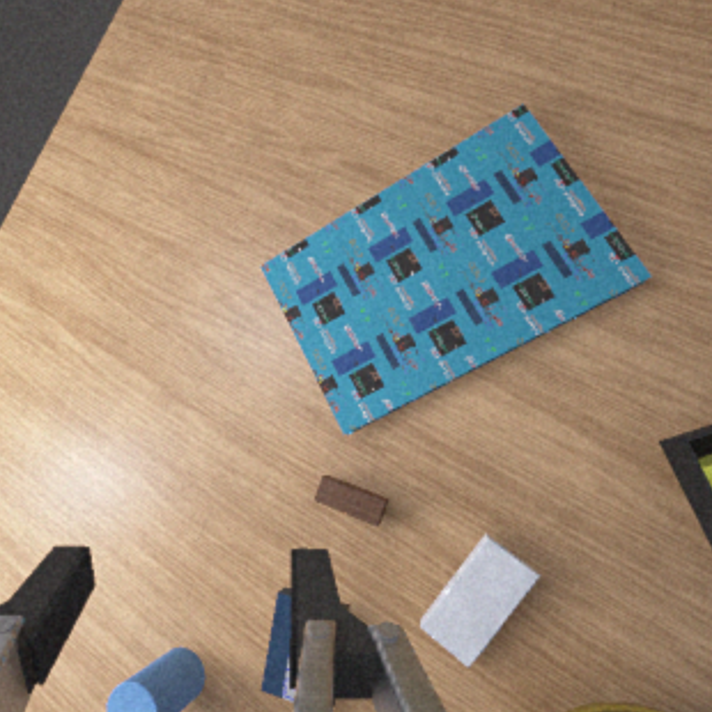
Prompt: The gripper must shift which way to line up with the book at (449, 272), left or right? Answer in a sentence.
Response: In this image, the book at (449, 272) sits on the gripper's right.

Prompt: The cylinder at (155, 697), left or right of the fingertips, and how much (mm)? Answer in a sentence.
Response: The off-center distance of the cylinder at (155, 697) from the gripper centerline is 69 mm to the left.

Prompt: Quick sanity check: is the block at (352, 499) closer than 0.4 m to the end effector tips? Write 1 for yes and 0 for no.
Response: 1

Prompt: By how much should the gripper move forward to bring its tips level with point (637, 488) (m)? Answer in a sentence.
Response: The fingertips would draw even with point (637, 488) after a forward move of 0.191 m.

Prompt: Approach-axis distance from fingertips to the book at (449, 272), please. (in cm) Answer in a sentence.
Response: The approach-axis offset between the TCP and the book at (449, 272) is 28.7 cm.

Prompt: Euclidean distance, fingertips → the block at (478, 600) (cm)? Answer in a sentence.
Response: The gap from the gripper tips to the block at (478, 600) is around 27.9 cm.

